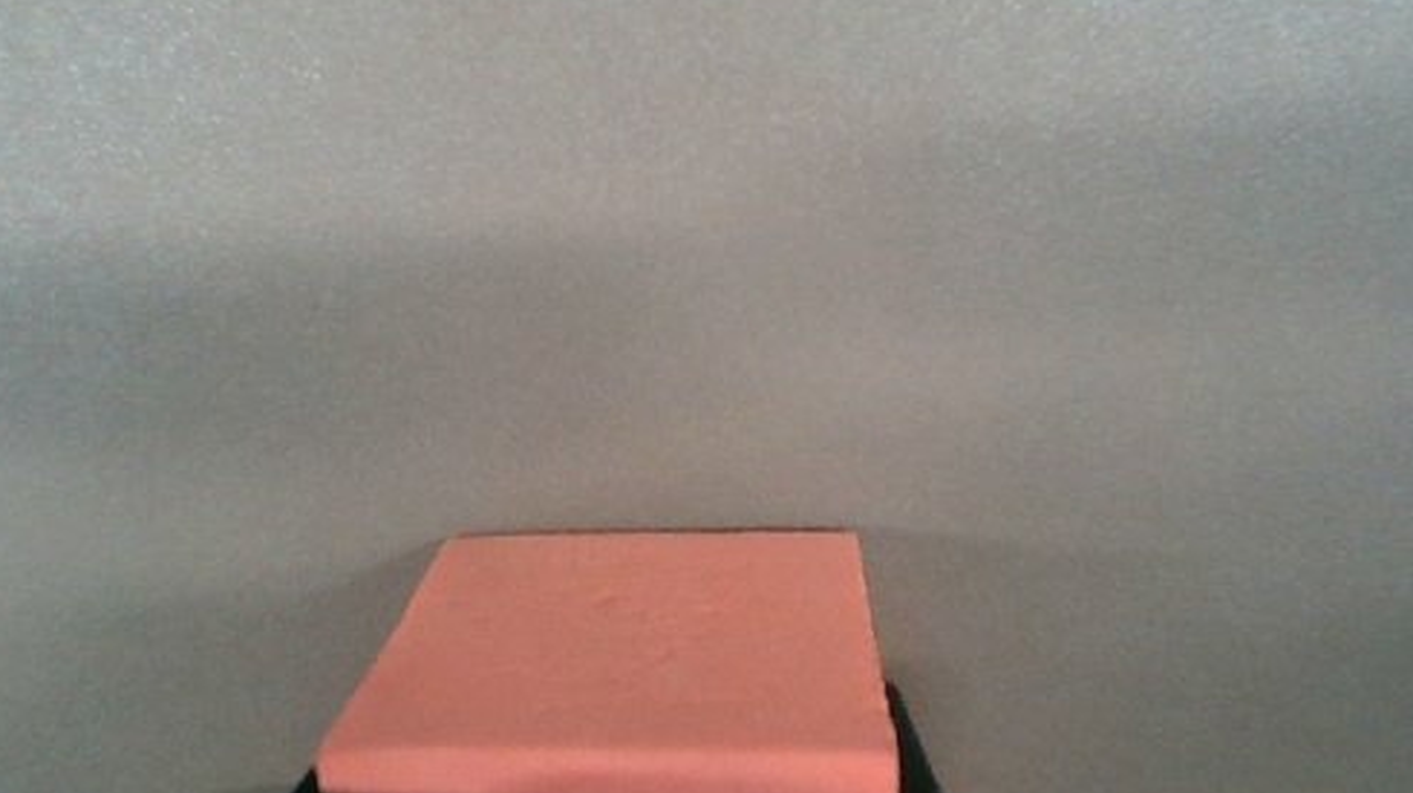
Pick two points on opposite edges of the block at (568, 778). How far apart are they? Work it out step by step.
Actual size ~ 5.9 cm
Opposite edges: (318, 778), (895, 778)
Apparent size = 895 - 318 = 577 px
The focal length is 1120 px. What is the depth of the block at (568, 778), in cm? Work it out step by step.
Distance from the camera = focal length * actual size / apparent size = 1120 * 5.9 / 577 = 11.5 cm
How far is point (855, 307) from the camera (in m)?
0.164
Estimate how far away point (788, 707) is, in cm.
11.8
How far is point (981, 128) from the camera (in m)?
0.158
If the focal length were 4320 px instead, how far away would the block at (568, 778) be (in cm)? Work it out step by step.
Distance from the camera = focal length * actual size / apparent size = 4320 * 5.9 / 577 = 44.2 cm
